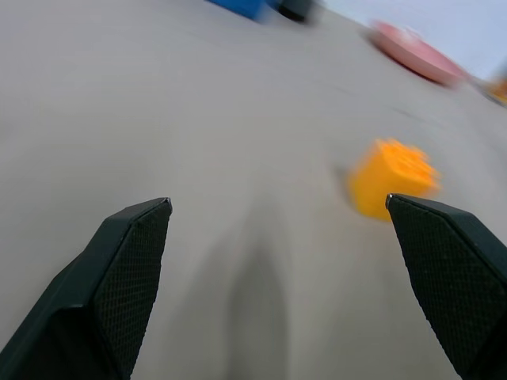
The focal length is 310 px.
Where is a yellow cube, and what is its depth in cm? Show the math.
Location: (394, 168)
Endpoints: (351, 198), (424, 155)
Size in pixels = sqrt((424 - 351)^2 + (198 - 155)^2) = 85 px
Physical size ≈ 5.4 cm
Distance = focal length * physical size / size in pixels = 310 * 5.4 / 85 = 19.7 cm
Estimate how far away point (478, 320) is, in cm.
6.2
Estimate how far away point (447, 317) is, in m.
0.07
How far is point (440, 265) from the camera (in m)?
0.07
